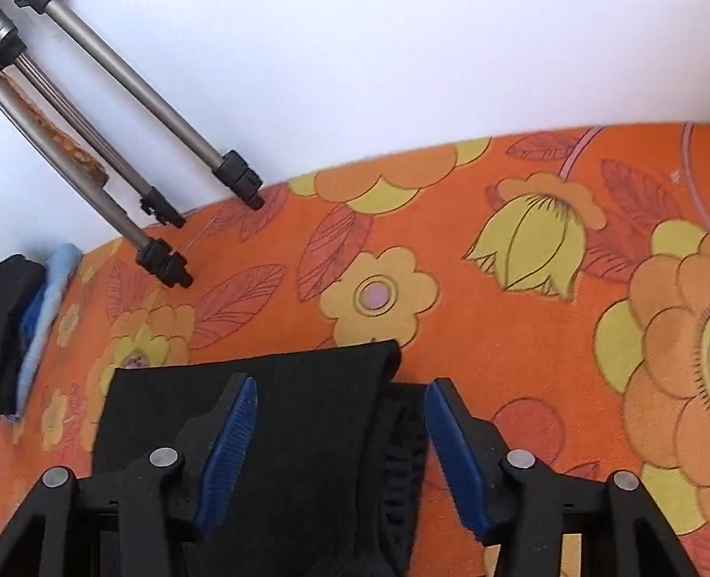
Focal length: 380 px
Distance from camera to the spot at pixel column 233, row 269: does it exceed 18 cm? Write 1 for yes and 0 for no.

1

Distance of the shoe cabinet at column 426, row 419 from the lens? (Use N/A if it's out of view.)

N/A

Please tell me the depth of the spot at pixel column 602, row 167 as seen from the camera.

The camera is 18.9 cm from the spot at pixel column 602, row 167.

